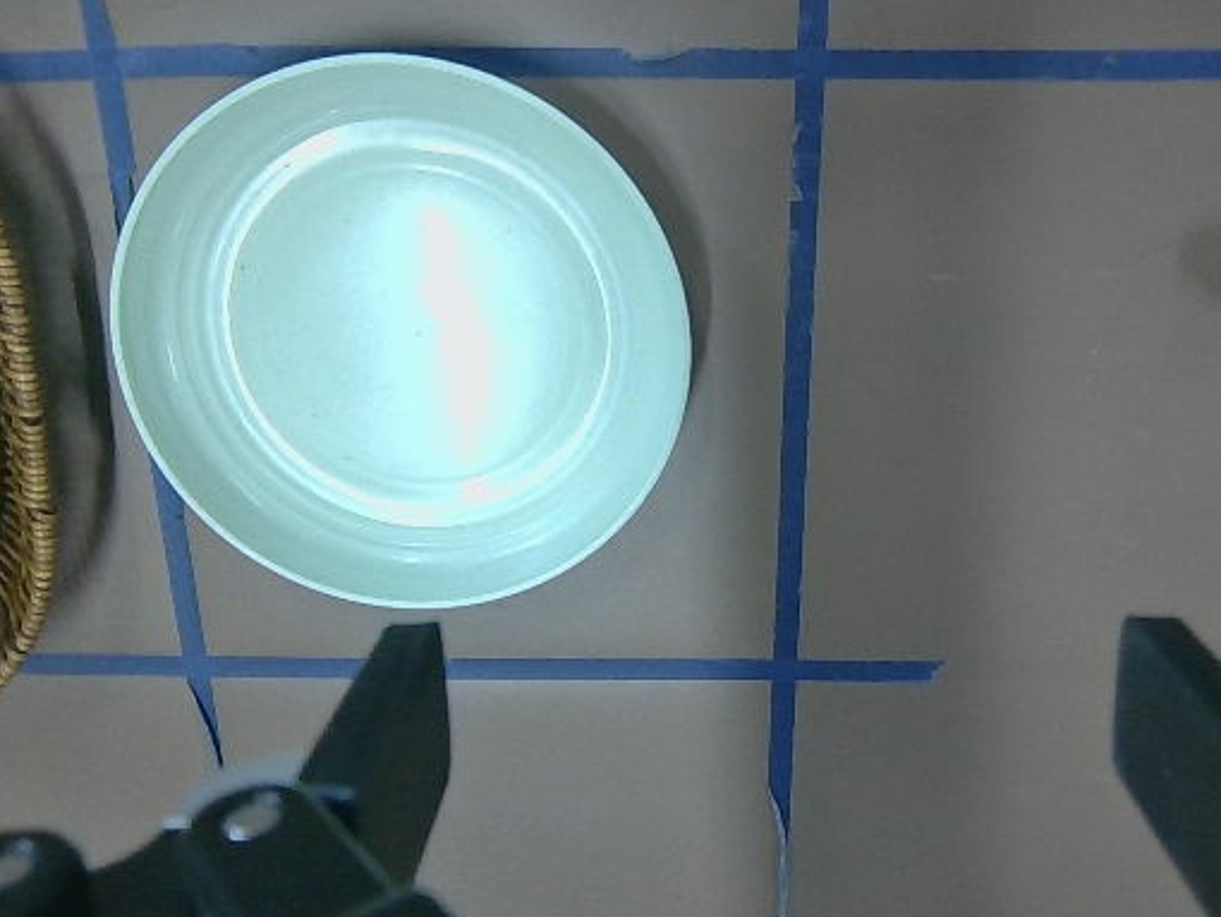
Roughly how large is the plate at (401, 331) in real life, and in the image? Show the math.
True size ≈ 19.6 cm
Edge pixels: (111, 331), (688, 331)
Apparent size = 688 - 111 = 577 px
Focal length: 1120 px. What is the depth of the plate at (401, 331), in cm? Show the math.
Distance = focal length · true size / apparent size = 1120 · 19.6 / 577 = 38.0 cm
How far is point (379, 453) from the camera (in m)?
0.412
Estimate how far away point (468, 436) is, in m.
0.410
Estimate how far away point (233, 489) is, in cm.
40.5
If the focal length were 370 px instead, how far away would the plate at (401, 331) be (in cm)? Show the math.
Distance = focal length · true size / apparent size = 370 · 19.6 / 577 = 12.6 cm
